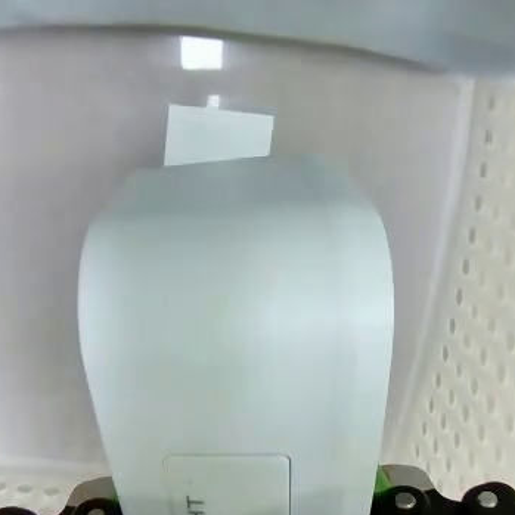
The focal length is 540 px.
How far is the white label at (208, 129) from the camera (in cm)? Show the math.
Real size ≈ 3.6 cm
Edge pixels: (166, 133), (273, 123)
Apparent size = √((273 - 166)² + (133 - 123)²) = 107 px
Depth = focal length × real size / apparent size = 540 × 3.6 / 107 = 18.2 cm
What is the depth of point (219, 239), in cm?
8.0
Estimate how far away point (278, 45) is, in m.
0.16
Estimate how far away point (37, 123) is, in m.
0.17
